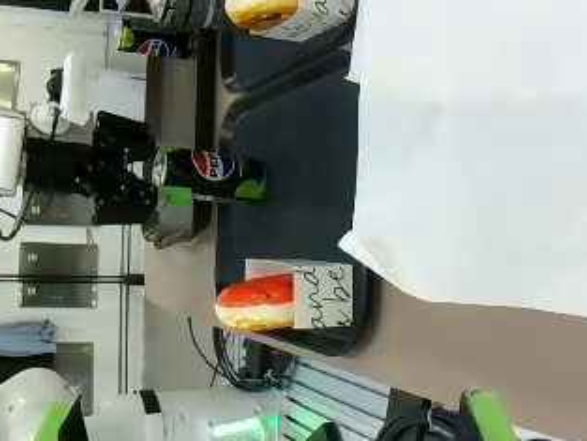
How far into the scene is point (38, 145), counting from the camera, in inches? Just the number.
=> 21.6
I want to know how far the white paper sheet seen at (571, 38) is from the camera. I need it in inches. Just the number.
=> 13.5
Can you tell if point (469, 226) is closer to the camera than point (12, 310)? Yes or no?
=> yes
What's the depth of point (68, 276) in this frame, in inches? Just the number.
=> 163.5
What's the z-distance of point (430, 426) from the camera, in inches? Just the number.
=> 25.7
